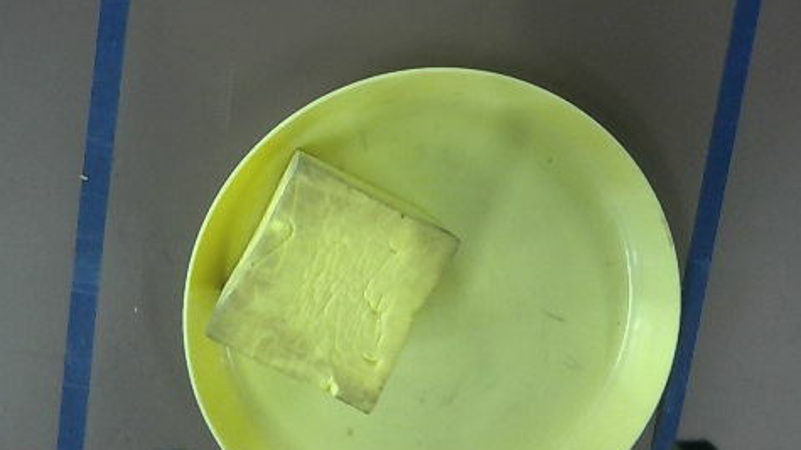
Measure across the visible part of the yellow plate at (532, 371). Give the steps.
Physical size ~ 18.6 cm
Edge pixels: (184, 310), (677, 310)
Size in the image = 677 - 184 = 493 px
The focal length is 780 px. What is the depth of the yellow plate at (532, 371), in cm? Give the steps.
Depth = focal length * physical size / size in the image = 780 * 18.6 / 493 = 29.4 cm
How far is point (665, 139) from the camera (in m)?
0.306
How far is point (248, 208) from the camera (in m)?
0.285
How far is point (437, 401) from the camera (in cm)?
30.9
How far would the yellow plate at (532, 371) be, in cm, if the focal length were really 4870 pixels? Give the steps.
Depth = focal length * physical size / size in the image = 4870 * 18.6 / 493 = 183.7 cm
